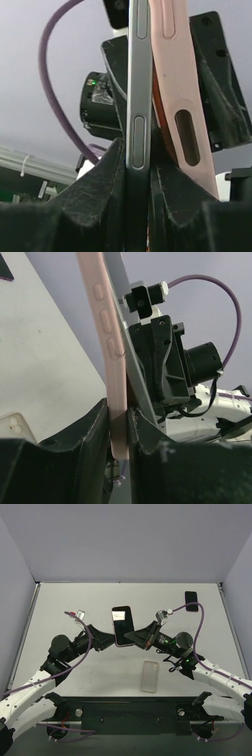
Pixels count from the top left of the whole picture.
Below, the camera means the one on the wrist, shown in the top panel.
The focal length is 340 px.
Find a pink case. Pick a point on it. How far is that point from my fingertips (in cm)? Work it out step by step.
Where the fingertips would meet: at (138, 146), depth ≈ 14.9 cm
Pink case: at (172, 19), depth ≈ 10.0 cm
Forward = object depth − fingertip depth = 10.0 − 14.9 = -4.9 cm
Right of the fingertips ≈ 1.1 cm
Down from the fingertips ≈ -4.4 cm
Straight-line distance = √(forward² + right² + down²) = √((-4.9)² + 1.1² + (-4.4)²) = 6.7 cm
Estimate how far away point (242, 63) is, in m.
0.716
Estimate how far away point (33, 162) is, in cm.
81.6
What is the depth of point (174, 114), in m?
0.106
